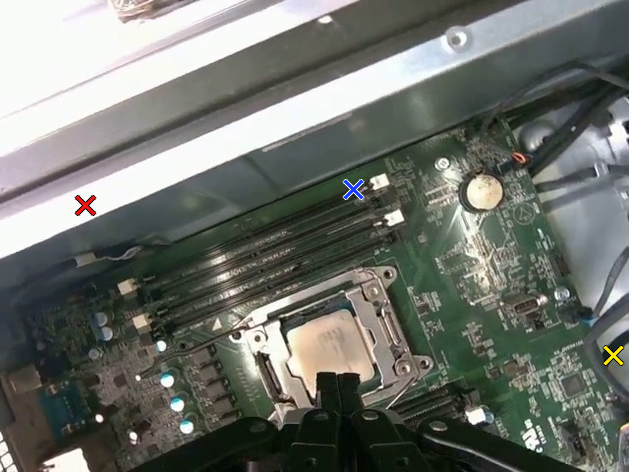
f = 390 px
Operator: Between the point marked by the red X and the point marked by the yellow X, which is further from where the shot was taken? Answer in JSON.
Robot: {"value": "point marked by the yellow X"}
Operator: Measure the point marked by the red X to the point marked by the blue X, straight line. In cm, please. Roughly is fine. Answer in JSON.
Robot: {"value_cm": 16}
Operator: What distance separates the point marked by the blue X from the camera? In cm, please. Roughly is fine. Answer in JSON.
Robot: {"value_cm": 22}
